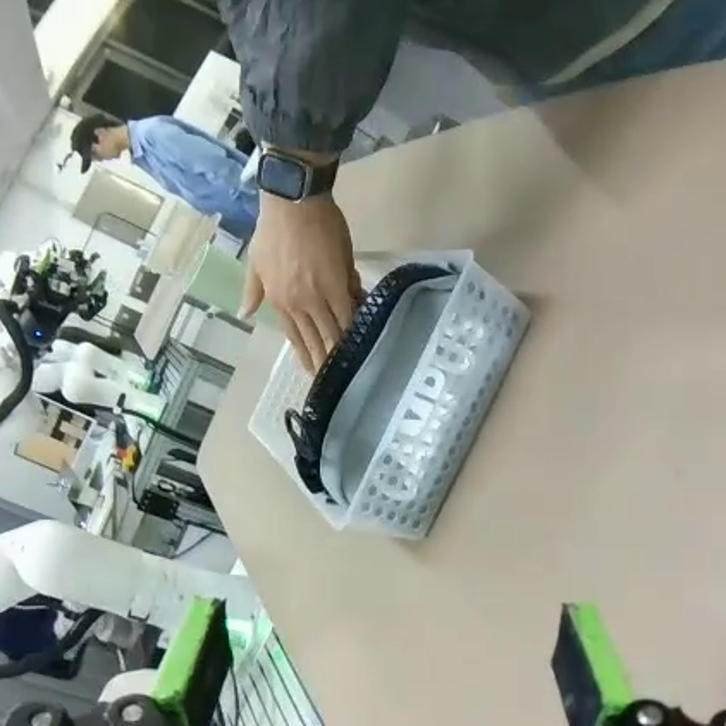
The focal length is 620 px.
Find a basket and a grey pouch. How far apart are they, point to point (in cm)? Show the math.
Basket: at (480, 327), depth ≈ 42.9 cm
Grey pouch: at (355, 396), depth ≈ 45.4 cm
Gap in the image plane ≈ 10.0 cm
Depth gap = 45.4 − 42.9 = 2.5 cm
Distance = √(gap in the image plane² + depth gap²) = √(10.0² + 2.5²) = 10.3 cm
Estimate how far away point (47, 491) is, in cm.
446.0
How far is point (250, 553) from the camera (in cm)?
72.8
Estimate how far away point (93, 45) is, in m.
4.34
